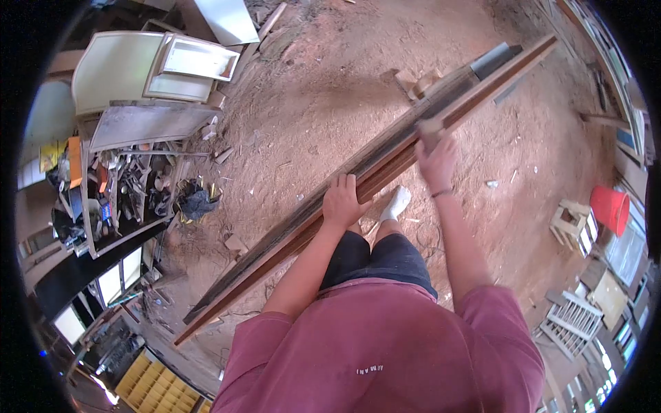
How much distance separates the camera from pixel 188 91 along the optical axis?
101.8 cm

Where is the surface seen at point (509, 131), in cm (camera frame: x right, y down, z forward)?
(123.8, -59.5, 107.8)

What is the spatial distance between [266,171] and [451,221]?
1.223 m

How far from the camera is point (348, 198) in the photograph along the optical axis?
1.756 feet

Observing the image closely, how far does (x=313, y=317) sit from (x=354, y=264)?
0.961 feet

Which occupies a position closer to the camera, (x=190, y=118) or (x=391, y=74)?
(x=190, y=118)

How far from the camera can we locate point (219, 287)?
76.4 centimetres

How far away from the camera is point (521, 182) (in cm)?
116.6

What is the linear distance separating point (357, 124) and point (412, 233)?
2.622 feet

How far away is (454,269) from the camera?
1.344 feet

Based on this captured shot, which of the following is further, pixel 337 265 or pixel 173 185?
pixel 173 185

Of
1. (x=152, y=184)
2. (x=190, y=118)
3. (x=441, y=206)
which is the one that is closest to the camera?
(x=441, y=206)

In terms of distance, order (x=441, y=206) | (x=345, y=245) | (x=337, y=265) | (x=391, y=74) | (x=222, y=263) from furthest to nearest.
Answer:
(x=222, y=263) > (x=391, y=74) > (x=345, y=245) > (x=337, y=265) > (x=441, y=206)

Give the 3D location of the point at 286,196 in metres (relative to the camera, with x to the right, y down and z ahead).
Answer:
(-0.353, -0.112, 1.387)

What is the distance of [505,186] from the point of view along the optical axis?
1205 millimetres

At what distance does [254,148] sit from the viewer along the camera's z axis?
129.2 cm

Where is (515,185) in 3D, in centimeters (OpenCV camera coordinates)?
(133.3, -20.8, 118.2)

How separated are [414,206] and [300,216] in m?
0.924

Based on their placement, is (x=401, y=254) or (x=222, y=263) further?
(x=222, y=263)

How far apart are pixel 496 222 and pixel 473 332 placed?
4.809ft

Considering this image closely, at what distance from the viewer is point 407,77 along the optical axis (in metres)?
1.031

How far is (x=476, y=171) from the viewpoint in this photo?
4.012ft

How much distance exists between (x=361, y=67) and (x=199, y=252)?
1.956m
